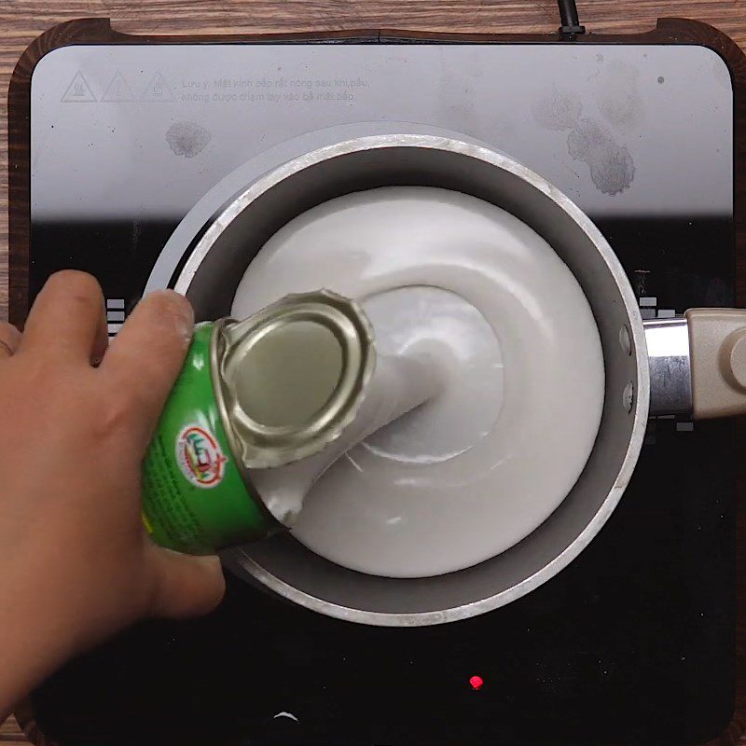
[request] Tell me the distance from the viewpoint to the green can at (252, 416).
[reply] about 398 millimeters
